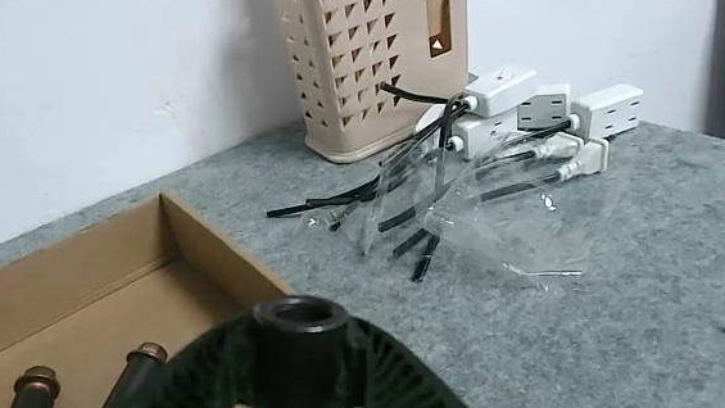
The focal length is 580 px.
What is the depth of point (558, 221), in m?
0.35
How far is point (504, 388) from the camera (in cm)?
25.3
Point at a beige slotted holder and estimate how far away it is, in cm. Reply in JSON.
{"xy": [371, 27], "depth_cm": 41.6}
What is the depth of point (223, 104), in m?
0.50
